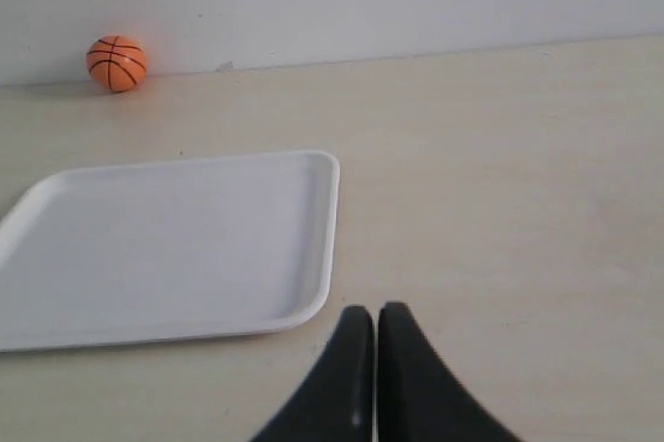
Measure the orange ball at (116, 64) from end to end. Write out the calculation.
Real size ~ 5.9 cm
Endpoints: (116, 36), (116, 91)
Size in the image = 91 - 36 = 55 px
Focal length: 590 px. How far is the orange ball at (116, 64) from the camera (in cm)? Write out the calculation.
Distance = focal length * real size / size in the image = 590 * 5.9 / 55 = 63.3 cm
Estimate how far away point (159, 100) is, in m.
0.64
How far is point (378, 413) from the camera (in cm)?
9.3
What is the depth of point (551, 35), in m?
0.64
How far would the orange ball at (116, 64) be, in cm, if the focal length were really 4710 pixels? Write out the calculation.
Distance = focal length * real size / size in the image = 4710 * 5.9 / 55 = 505.3 cm
